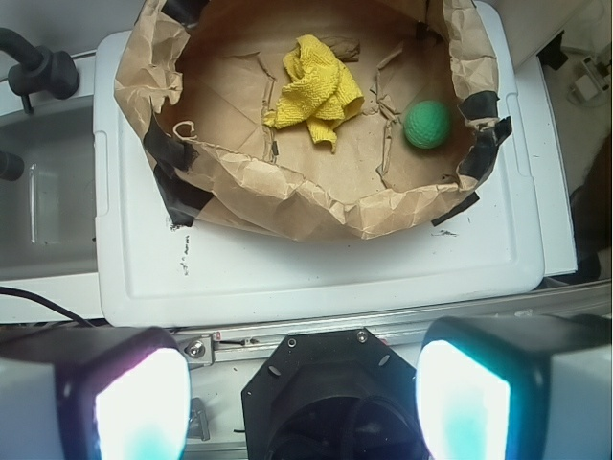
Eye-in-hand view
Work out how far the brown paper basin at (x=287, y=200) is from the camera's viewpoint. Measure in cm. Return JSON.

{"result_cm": 18.0}

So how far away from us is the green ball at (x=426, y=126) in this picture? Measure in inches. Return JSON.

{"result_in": 10.3}

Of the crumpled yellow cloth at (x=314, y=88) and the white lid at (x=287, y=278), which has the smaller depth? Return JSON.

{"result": "crumpled yellow cloth"}

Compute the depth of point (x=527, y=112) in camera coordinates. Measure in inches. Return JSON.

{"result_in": 11.7}

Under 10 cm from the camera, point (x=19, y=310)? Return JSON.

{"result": false}

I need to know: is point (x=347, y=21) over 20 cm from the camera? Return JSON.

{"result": true}

